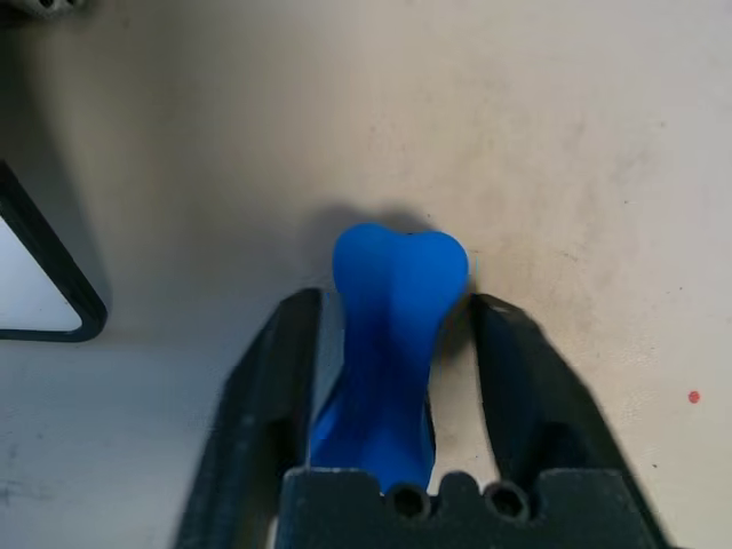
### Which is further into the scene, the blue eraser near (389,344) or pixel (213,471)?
the blue eraser near (389,344)

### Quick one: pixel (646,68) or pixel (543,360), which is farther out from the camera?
pixel (646,68)

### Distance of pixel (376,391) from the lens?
11.0 centimetres

